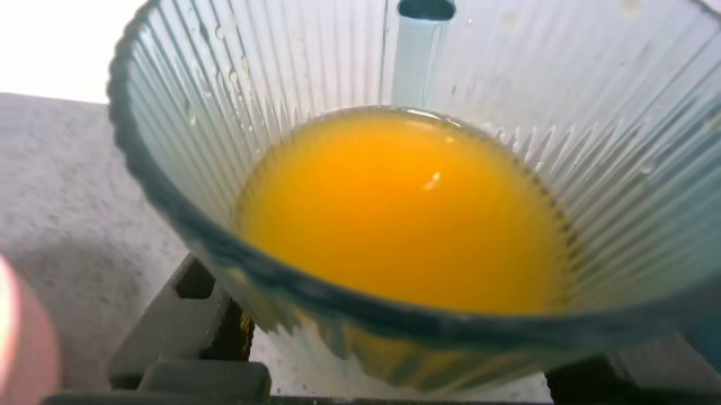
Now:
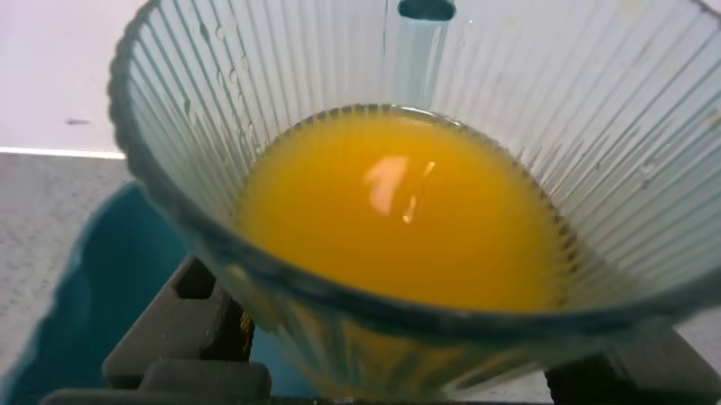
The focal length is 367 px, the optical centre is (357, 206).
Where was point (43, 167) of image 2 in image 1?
hidden
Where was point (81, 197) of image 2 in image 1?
hidden
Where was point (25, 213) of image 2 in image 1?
hidden
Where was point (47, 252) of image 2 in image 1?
hidden
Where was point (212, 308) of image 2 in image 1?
on the gripper
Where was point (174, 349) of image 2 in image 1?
on the gripper
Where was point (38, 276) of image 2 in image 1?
hidden
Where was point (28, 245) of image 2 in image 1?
hidden
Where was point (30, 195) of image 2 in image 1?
hidden
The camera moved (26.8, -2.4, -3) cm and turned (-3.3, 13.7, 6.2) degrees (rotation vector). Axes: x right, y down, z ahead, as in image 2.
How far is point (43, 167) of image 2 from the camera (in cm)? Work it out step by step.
Same point in image 1: hidden, so can't triangulate
Estimated depth ~ 32.1 cm
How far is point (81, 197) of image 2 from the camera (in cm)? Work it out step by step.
Same point in image 1: hidden, so can't triangulate
Estimated depth ~ 31.0 cm
